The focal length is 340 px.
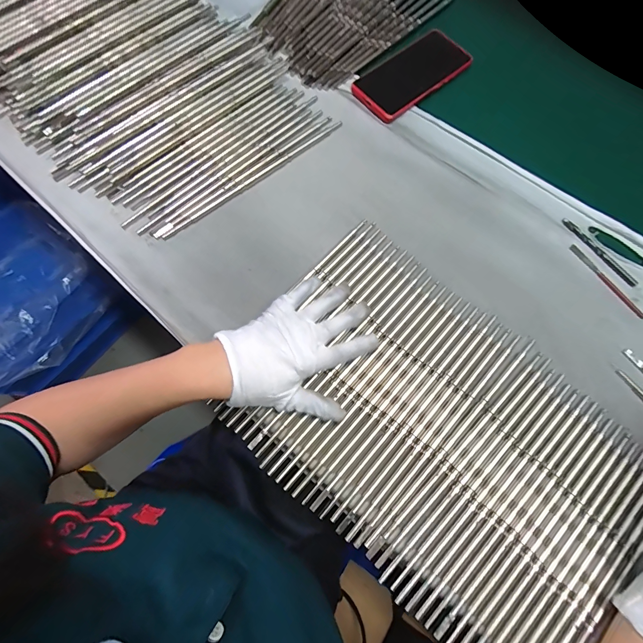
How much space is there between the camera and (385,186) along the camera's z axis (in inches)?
16.41

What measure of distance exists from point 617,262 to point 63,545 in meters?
0.570

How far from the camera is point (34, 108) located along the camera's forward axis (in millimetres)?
405

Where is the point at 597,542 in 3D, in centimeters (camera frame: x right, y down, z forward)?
(25.3, 20.2, 30.9)

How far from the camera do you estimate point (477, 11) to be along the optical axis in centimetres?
48.7

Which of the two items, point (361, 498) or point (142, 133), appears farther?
point (142, 133)

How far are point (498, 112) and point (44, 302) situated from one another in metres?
0.973

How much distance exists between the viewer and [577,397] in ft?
1.137

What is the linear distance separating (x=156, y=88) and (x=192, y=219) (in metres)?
0.180

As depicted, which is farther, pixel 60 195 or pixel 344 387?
pixel 60 195

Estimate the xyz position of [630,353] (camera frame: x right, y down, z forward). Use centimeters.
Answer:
(32.9, 3.4, 35.8)

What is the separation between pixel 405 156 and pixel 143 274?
1.138 feet

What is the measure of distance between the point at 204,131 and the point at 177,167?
0.058 metres

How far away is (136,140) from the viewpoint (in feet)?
1.315

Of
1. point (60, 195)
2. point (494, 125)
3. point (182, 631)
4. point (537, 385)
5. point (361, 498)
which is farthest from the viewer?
point (494, 125)

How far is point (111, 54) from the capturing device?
0.412m

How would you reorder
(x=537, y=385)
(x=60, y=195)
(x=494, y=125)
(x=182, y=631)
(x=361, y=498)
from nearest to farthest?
(x=182, y=631) → (x=361, y=498) → (x=537, y=385) → (x=60, y=195) → (x=494, y=125)

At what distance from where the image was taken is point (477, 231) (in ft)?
1.327

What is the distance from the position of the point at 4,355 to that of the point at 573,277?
1.095 meters

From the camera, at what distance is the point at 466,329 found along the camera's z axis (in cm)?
36.3

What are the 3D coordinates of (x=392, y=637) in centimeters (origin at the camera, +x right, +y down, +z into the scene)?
(11.9, 52.7, 56.3)

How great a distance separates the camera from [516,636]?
28.7 cm

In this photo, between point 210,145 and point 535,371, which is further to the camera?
point 210,145
